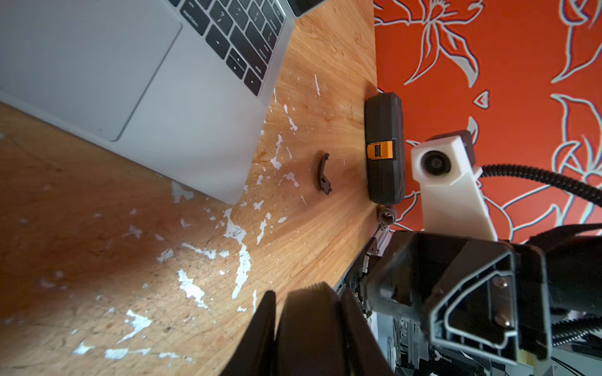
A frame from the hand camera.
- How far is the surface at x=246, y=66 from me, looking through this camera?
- About 182 mm
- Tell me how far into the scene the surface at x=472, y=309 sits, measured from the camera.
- About 132 mm
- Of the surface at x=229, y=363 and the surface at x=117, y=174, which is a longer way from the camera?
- The surface at x=117, y=174
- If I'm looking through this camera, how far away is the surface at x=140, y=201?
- About 123 mm
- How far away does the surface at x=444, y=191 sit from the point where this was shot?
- About 169 mm
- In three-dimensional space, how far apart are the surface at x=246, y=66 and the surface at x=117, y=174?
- About 124 mm
